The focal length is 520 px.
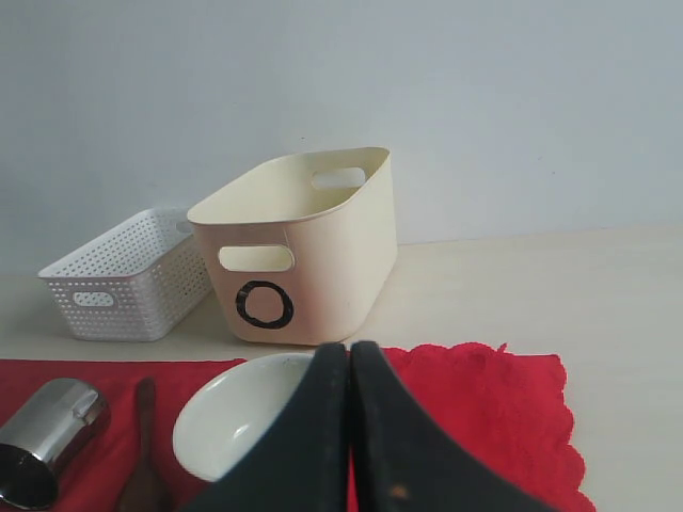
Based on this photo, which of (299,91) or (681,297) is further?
(299,91)

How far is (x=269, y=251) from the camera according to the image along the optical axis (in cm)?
48.6

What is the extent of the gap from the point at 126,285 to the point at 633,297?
45.4 centimetres

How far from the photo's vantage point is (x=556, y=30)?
0.523 metres

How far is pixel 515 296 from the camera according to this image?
1.626 ft

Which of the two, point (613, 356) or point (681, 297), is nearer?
point (613, 356)

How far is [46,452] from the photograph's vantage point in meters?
0.328

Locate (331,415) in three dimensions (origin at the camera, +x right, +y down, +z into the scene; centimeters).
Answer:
(-0.1, 2.9, 8.5)

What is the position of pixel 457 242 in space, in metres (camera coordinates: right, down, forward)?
(0.138, 0.010, 0.621)

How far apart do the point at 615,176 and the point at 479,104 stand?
0.167m

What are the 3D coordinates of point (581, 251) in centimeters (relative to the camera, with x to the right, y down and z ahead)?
(25.3, 1.8, 55.7)

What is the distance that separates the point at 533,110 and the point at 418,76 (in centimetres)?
12.6

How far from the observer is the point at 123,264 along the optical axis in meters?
0.653

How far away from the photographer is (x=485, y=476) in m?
0.067

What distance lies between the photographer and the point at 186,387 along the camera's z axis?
411 millimetres

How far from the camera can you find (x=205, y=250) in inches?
17.65

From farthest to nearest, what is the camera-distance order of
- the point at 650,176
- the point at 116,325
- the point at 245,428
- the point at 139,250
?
the point at 139,250, the point at 650,176, the point at 116,325, the point at 245,428

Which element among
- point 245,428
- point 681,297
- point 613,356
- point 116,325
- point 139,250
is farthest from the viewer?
point 139,250

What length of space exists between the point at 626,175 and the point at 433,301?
10.28 inches

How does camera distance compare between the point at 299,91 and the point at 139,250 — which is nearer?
the point at 299,91

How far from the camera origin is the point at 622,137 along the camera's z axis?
555mm

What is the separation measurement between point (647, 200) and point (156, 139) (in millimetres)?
576

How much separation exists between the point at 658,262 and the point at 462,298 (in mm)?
193
